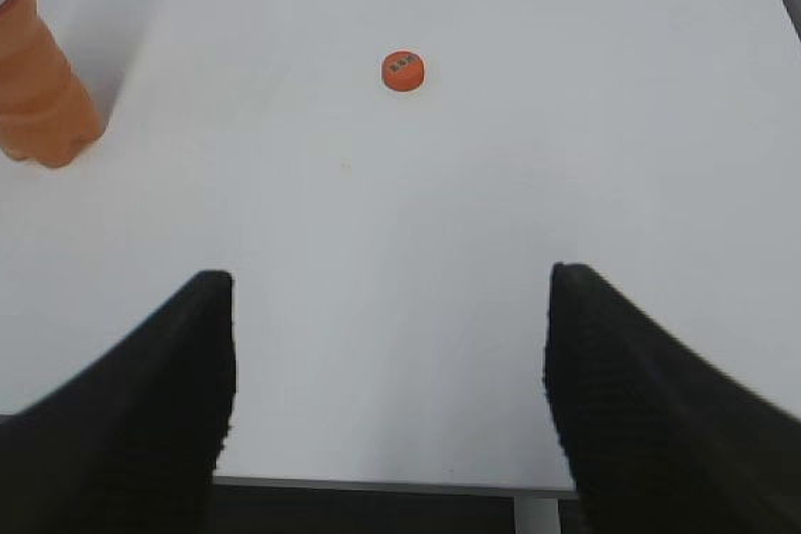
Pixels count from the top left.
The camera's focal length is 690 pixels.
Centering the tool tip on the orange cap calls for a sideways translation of 1.2 cm to the right.
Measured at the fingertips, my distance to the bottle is 34.3 cm.
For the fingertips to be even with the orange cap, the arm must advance 34.8 cm.
